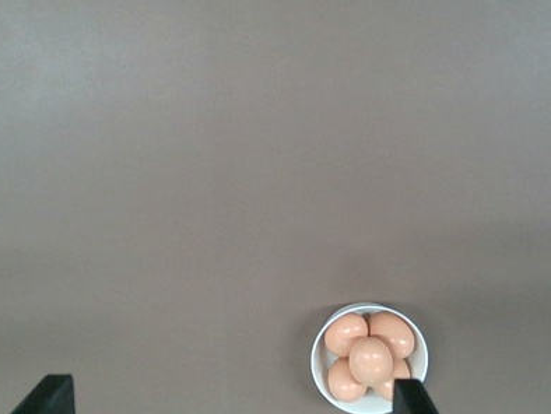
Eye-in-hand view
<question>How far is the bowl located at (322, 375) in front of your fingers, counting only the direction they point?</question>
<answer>Approximately 381 mm.</answer>
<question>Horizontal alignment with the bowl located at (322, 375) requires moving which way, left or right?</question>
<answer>Right.</answer>
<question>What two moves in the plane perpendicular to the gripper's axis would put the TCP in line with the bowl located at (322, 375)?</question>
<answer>Right by 64 mm, down by 177 mm.</answer>
